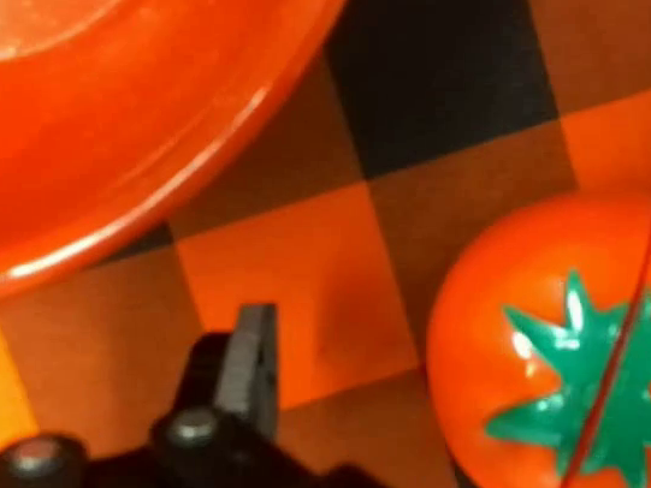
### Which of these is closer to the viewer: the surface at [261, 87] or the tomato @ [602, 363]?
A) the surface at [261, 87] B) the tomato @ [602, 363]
A

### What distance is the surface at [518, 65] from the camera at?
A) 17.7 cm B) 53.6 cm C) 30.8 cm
A

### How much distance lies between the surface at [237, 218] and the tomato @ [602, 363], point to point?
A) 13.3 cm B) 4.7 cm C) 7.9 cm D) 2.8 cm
C

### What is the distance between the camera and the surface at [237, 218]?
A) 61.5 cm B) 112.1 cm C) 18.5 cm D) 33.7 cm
C

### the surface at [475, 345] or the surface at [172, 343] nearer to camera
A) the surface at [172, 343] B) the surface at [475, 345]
B

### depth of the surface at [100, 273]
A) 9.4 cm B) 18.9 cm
B

